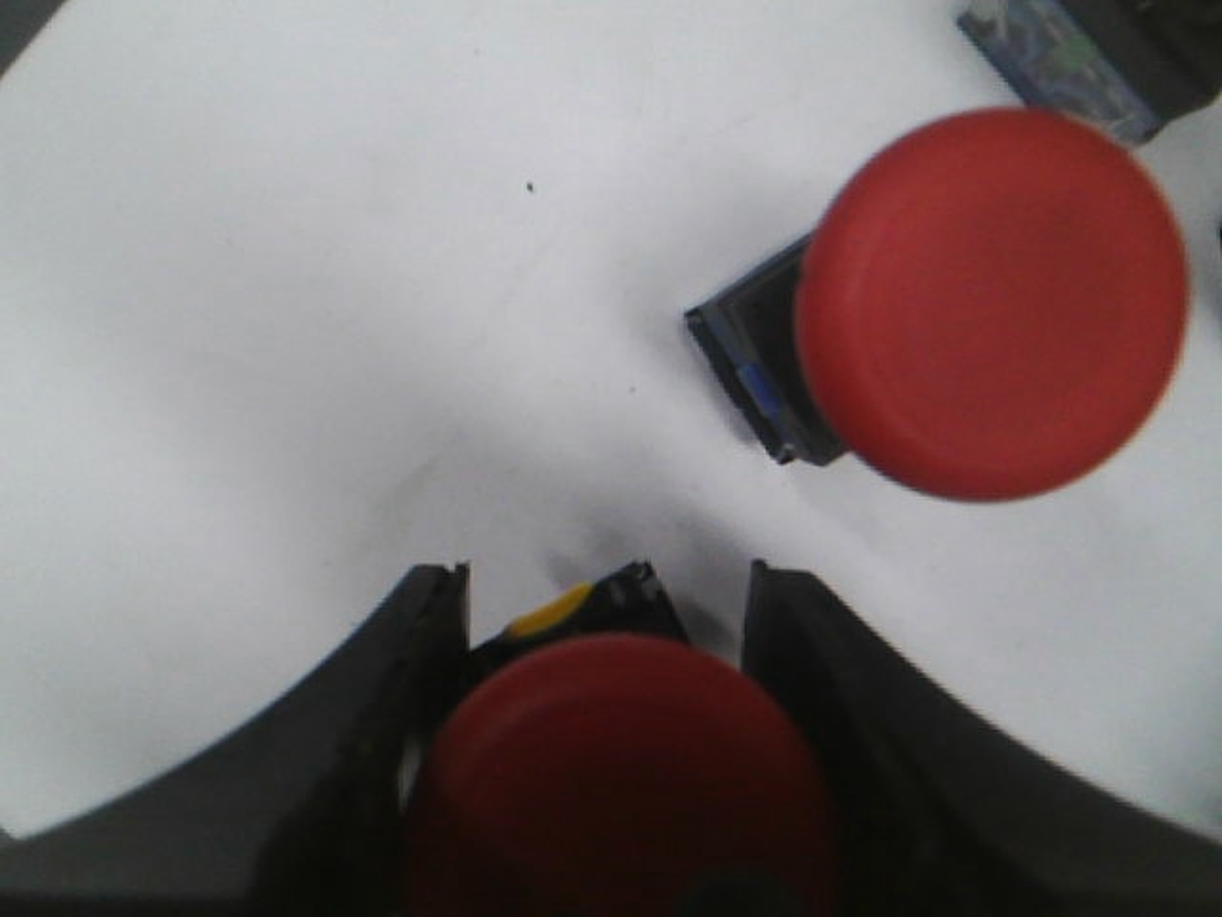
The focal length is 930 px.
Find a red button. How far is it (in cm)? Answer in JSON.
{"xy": [995, 287], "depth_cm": 9.0}
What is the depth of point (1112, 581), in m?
0.173
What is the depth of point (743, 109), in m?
0.162
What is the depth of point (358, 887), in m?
0.078
